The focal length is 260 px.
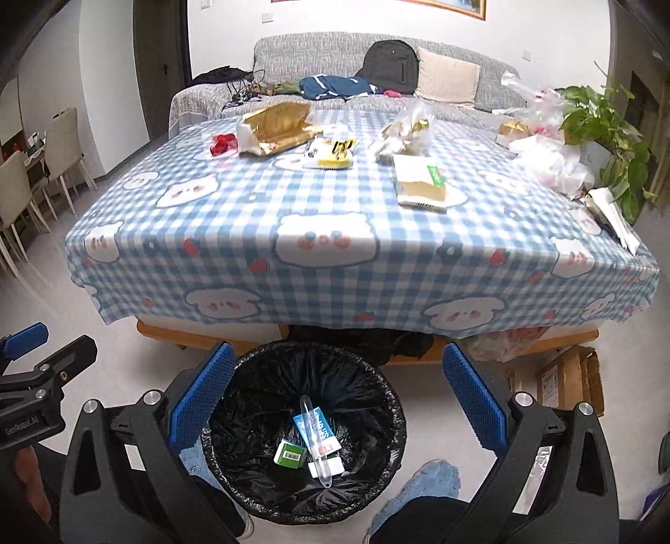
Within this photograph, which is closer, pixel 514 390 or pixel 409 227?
pixel 409 227

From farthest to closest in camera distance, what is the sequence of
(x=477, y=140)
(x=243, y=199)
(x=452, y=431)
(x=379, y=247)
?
1. (x=477, y=140)
2. (x=452, y=431)
3. (x=243, y=199)
4. (x=379, y=247)

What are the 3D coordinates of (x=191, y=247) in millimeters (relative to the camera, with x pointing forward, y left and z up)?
(254, 168, 27)

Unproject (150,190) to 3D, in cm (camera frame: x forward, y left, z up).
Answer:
(33.2, 32.3, 13.9)

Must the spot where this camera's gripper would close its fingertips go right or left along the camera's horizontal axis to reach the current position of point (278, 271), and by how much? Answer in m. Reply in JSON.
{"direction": "left", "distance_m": 0.071}

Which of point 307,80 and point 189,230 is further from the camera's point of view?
point 307,80

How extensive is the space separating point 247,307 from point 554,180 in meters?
0.616

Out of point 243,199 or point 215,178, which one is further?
point 215,178

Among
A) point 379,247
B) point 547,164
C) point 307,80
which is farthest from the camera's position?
point 307,80

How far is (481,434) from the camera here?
0.213 ft

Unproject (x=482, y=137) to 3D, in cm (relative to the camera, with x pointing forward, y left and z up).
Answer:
(57.6, -39.6, 38.0)

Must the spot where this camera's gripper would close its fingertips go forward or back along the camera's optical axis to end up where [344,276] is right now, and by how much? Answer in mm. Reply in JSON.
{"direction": "forward", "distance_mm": 152}

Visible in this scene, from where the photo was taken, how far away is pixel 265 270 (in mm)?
277

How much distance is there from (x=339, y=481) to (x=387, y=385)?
233mm

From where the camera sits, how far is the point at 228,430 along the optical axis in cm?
31.6

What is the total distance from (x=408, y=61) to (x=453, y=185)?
4.897ft

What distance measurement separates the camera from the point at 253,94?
121.0cm

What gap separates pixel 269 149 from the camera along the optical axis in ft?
1.229

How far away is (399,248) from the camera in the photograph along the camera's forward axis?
24.9 centimetres

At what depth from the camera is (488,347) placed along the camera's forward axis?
0.417 meters

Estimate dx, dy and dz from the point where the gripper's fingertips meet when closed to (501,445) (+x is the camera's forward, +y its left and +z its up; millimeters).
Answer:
(-78, -45, -13)

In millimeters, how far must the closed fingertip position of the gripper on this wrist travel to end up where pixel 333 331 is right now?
331

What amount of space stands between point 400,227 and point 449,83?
1.591 m

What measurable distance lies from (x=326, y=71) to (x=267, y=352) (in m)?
1.670

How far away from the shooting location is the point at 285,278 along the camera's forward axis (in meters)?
0.288

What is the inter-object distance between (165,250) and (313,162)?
233 mm

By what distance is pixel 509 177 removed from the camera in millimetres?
387
